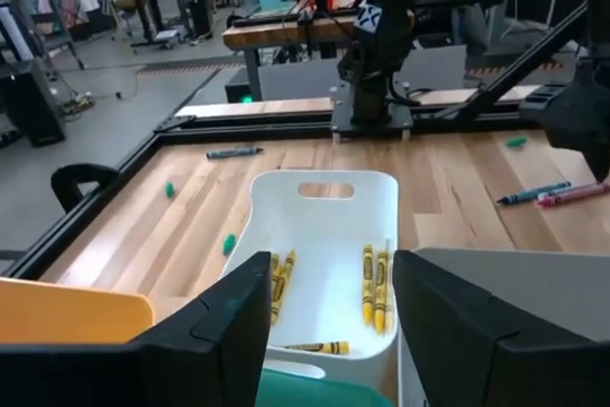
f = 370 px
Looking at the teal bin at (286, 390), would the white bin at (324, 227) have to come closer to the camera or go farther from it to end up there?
Closer.

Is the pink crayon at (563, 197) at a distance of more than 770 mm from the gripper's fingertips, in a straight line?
No.

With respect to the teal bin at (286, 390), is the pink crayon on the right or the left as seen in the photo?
Right.

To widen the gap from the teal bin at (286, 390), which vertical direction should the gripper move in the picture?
Up.

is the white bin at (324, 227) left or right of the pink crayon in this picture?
Left.

